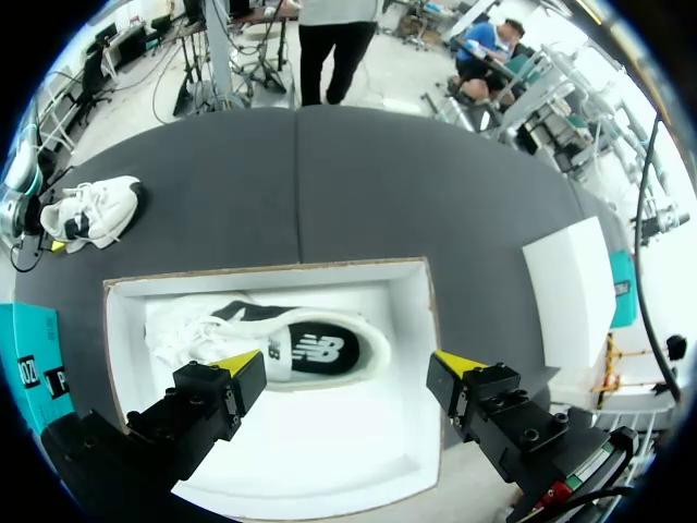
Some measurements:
* **farther from camera (the surface at (351, 325) vs the surface at (291, 425)):** The surface at (291, 425).
* **farther from camera (the surface at (545, 259) vs the boxed shoe near (273, 349)):** The surface at (545, 259).
* **farther from camera (the surface at (480, 378) vs the surface at (366, 283)):** The surface at (366, 283).
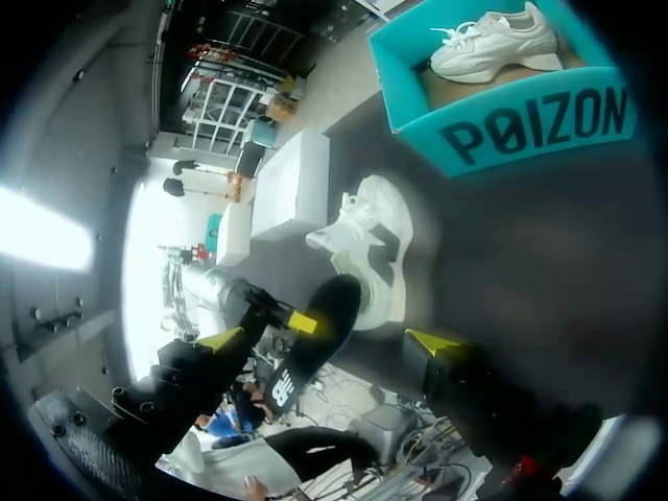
* **farther from camera (the surface at (337, 161) vs the surface at (232, 199)):** The surface at (232, 199).
* **farther from camera (the surface at (249, 230) vs the surface at (152, 176)):** The surface at (152, 176).
* **farther from camera (the surface at (267, 138) vs the surface at (353, 408)):** The surface at (267, 138).
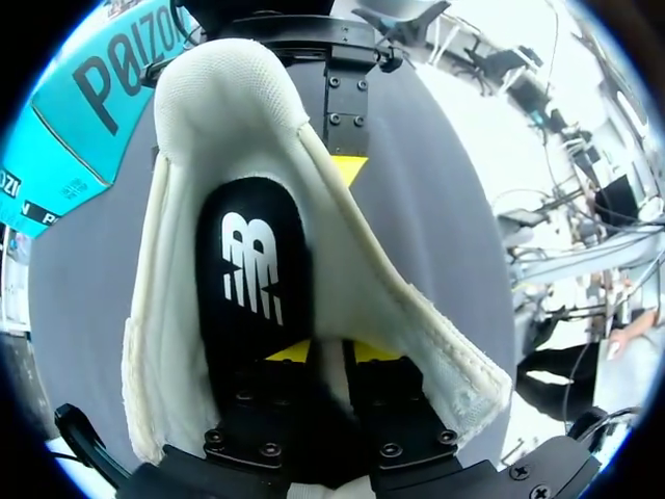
* **farther from camera (the surface at (299, 162) vs the surface at (208, 229)):** The surface at (208, 229).
* **farther from camera (the surface at (387, 161) vs the black insole near (255, 282)):** The surface at (387, 161).
* **farther from camera (the surface at (446, 82) vs the surface at (244, 138)):** The surface at (446, 82).
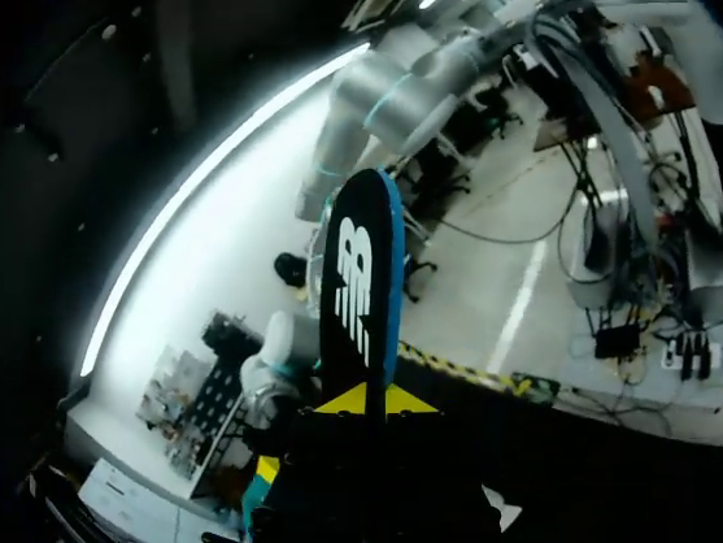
* **farther from camera (the surface at (204, 203) vs the surface at (552, 334)):** The surface at (204, 203).
* **farther from camera (the surface at (183, 343) vs the surface at (422, 346)):** The surface at (183, 343).
* **farther from camera (the surface at (222, 469) vs the surface at (508, 317)):** The surface at (222, 469).
